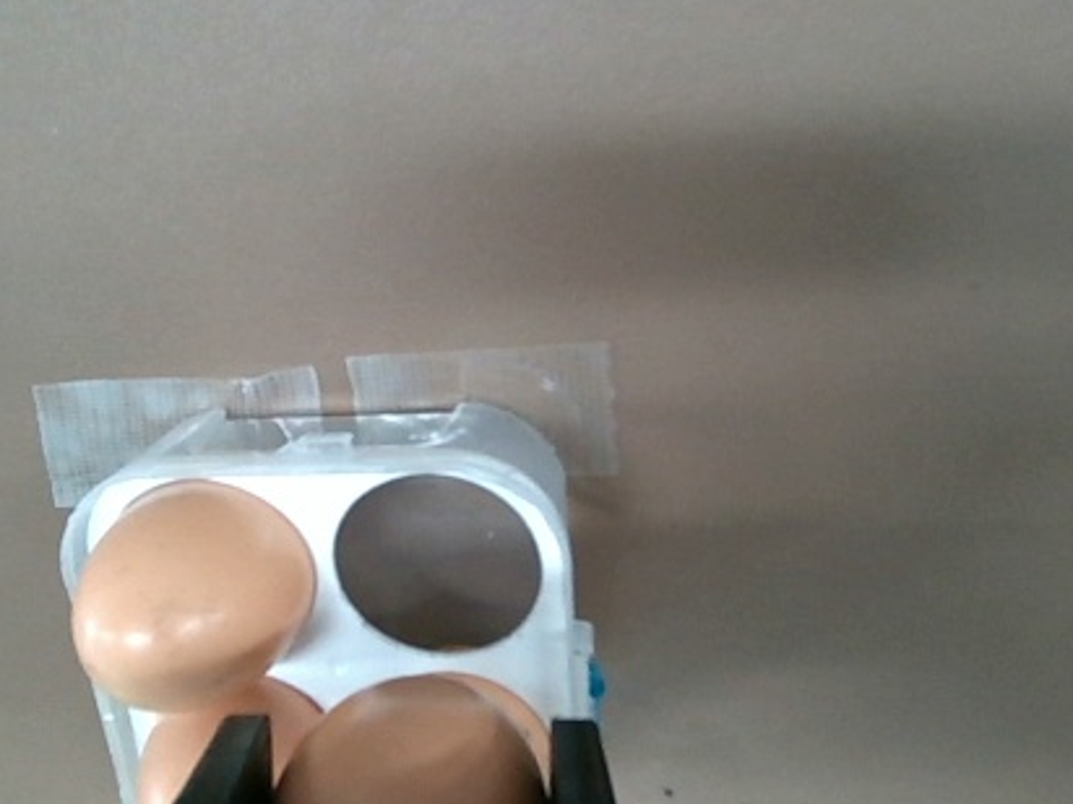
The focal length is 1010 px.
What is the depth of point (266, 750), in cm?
15.6
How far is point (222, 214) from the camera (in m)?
0.21
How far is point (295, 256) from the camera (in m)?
0.21
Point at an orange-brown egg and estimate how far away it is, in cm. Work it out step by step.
Location: (194, 597)
Opposite edges: (108, 691), (269, 506)
Apparent size = sqrt((269 - 108)^2 + (691 - 506)^2) = 245 px
True size ≈ 4.4 cm
Depth = focal length * true size / apparent size = 1010 * 4.4 / 245 = 18.1 cm
